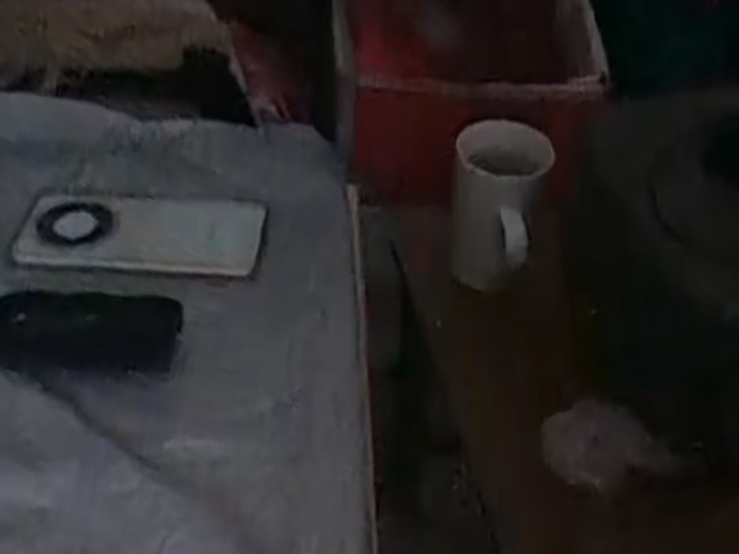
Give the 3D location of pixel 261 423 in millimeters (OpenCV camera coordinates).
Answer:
(-61, 83, 535)

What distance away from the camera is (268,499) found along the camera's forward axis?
50.0cm

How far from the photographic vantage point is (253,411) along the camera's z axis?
540mm

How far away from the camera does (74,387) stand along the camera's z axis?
522 mm

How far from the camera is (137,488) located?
1.623ft

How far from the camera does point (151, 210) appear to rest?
2.141 feet

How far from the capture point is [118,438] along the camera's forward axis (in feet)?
1.677

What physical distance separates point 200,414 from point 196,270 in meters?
0.121

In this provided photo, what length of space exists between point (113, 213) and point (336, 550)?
291 mm

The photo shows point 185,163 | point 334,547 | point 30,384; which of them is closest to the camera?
point 334,547

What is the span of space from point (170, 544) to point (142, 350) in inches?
4.65

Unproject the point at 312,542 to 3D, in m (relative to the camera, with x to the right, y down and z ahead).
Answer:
(-0.029, 0.133, 0.476)

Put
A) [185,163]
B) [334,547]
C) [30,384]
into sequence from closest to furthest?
[334,547], [30,384], [185,163]

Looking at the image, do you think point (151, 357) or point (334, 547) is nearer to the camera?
point (334, 547)

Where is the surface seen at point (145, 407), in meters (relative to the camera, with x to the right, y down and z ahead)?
(-0.124, 0.072, 0.527)

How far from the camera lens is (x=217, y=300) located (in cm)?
58.8

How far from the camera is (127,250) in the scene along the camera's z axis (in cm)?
61.4

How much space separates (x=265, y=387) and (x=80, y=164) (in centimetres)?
22.4

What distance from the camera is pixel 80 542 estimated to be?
0.471 meters

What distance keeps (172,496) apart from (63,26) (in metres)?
0.540

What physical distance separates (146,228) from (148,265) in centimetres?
3.3

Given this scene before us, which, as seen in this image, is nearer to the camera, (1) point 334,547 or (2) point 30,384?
(1) point 334,547

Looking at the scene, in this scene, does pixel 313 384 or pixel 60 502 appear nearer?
pixel 60 502
